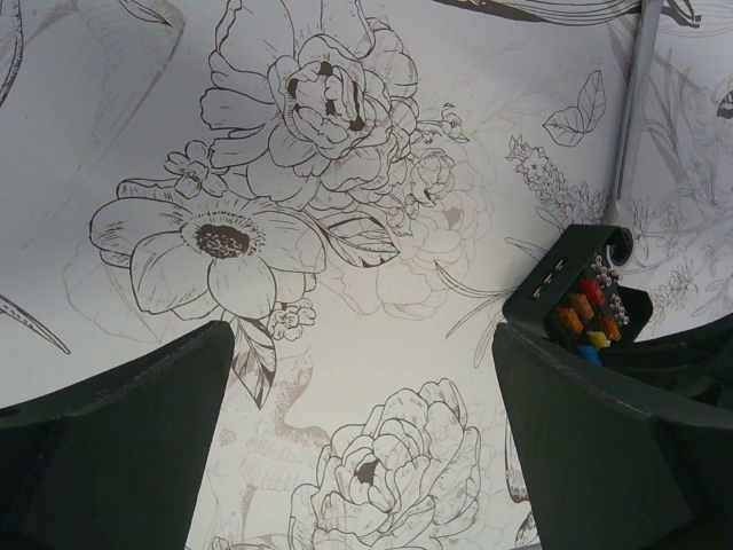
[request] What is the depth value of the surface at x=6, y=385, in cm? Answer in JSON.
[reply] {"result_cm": 16.7}
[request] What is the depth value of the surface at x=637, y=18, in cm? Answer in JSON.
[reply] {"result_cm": 31.0}
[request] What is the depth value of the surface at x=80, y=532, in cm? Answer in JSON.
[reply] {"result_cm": 7.7}
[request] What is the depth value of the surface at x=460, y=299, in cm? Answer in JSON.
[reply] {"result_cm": 27.1}
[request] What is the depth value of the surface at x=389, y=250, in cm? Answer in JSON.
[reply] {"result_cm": 24.1}
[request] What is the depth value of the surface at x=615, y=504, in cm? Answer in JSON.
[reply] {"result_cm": 7.5}
